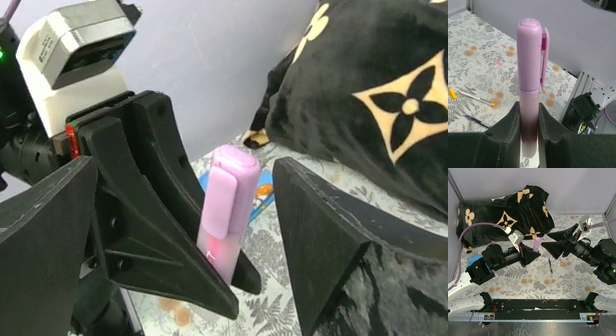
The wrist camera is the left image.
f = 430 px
distance camera to the pen seen at (228, 206): 0.194 m.
the pen seen at (228, 206) side relative to gripper (left/right): Right.
